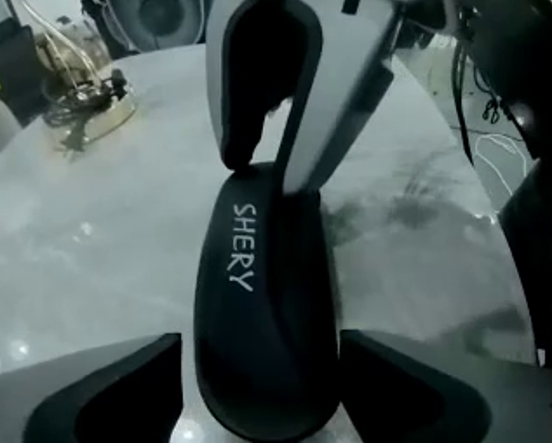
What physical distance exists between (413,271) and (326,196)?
8.6cm

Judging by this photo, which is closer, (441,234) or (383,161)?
(441,234)

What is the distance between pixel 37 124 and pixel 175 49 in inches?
12.82

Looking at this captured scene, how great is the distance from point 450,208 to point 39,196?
0.41m

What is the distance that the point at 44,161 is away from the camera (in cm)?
27.1

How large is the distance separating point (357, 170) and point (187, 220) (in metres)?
0.15

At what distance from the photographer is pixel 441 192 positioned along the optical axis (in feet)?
0.67

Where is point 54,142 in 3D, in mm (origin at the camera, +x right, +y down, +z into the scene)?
(-300, -106, 281)

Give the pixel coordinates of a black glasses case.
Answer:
(262, 300)

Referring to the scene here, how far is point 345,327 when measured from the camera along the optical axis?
0.491 ft

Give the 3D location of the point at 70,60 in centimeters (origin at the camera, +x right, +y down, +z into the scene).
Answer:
(-185.6, -145.6, 174.6)

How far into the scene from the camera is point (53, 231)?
7.86 inches

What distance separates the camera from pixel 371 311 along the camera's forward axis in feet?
0.51

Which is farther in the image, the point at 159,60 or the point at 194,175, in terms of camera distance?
the point at 159,60

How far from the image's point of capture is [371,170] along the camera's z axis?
0.23m

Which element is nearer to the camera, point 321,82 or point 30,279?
point 321,82

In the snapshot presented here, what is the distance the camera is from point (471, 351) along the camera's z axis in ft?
0.43

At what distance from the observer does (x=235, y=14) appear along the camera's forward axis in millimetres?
111
